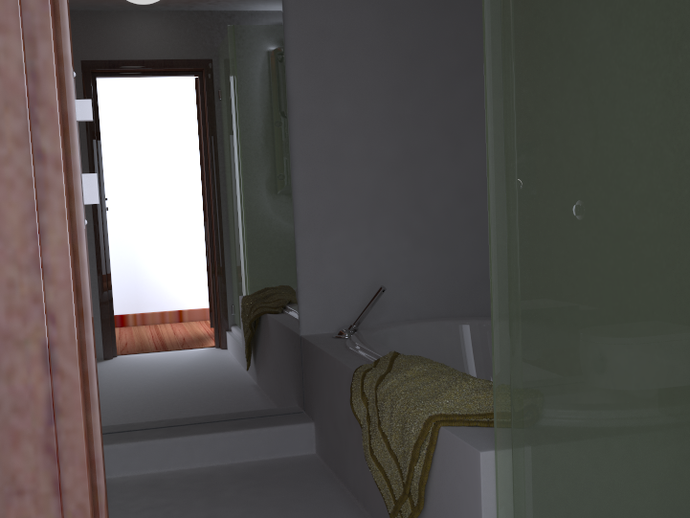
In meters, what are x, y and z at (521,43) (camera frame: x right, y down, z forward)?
(0.34, -0.41, 1.67)

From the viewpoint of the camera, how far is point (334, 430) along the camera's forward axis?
3050 mm

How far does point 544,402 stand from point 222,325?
1.96m

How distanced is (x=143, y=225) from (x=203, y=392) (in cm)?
71

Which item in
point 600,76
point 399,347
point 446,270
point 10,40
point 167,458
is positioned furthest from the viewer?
point 446,270

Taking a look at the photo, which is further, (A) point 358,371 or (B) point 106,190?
(B) point 106,190

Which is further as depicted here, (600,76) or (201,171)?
(201,171)

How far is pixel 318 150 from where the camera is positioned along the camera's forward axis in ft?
11.5

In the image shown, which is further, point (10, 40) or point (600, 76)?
point (600, 76)

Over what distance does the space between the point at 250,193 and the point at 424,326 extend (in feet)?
2.94

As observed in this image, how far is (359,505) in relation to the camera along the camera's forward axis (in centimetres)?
277

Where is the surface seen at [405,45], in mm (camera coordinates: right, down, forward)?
(249, -884, 3570)

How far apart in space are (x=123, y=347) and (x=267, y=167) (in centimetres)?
91

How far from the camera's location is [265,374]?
3.46 metres

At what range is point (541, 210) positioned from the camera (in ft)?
5.33

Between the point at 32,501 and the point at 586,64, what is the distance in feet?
3.74

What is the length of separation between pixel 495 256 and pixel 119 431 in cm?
208

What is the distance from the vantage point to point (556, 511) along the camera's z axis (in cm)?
163

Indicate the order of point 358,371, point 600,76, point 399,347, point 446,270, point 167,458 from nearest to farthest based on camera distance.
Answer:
point 600,76 < point 358,371 < point 167,458 < point 399,347 < point 446,270

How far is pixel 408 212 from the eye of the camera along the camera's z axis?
3.61 metres

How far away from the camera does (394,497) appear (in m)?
2.27

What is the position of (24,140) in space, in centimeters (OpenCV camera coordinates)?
(-25, -9, 67)

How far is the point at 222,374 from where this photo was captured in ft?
11.2
